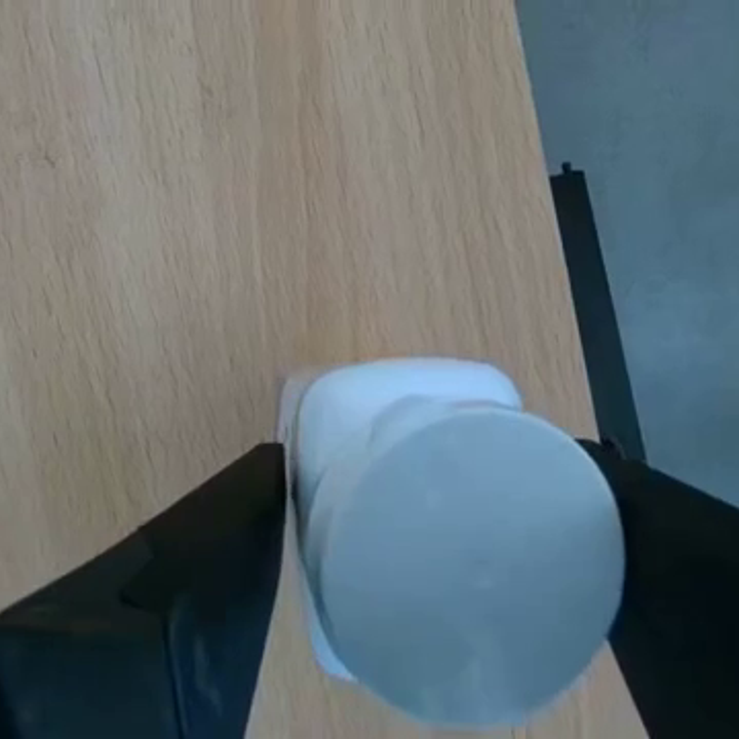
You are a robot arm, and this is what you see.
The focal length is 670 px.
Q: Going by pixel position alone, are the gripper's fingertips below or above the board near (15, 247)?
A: Below
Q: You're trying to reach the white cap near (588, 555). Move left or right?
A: Right
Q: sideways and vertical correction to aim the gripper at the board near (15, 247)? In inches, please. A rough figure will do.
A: Left: 3 inches, up: 1 inch
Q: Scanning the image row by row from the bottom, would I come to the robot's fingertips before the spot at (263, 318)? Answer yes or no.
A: Yes
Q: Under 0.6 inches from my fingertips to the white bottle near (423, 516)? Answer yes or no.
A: No
